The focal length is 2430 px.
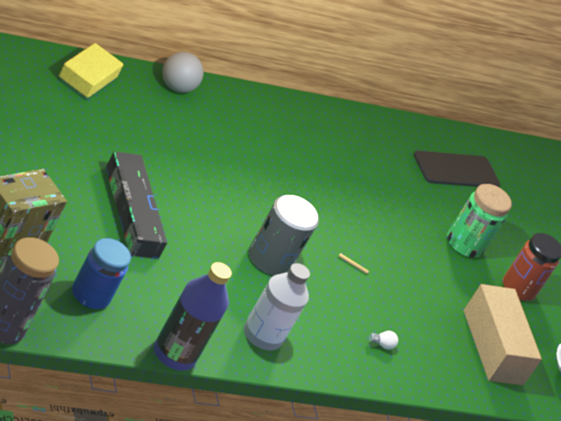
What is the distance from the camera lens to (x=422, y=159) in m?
4.119

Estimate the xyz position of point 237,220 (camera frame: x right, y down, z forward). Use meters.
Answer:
(-0.067, 0.016, 3.812)

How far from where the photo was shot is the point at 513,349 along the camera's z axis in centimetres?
375.7

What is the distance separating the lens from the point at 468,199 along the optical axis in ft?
12.975

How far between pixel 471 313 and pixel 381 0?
55.7 cm

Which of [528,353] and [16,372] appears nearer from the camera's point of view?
[528,353]

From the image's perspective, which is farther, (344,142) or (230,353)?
(344,142)

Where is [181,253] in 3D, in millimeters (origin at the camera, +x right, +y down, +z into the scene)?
(-151, 66, 3699)

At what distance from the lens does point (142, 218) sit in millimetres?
3662

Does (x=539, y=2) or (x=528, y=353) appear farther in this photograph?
(x=539, y=2)

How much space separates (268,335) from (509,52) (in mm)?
842

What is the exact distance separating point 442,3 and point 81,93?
0.638 metres

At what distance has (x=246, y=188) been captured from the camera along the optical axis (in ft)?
12.729

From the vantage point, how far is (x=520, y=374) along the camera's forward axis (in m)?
3.784

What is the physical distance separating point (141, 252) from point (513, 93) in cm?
90.1

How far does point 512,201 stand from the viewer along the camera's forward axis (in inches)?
163.44

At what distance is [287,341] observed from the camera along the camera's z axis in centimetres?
365.4
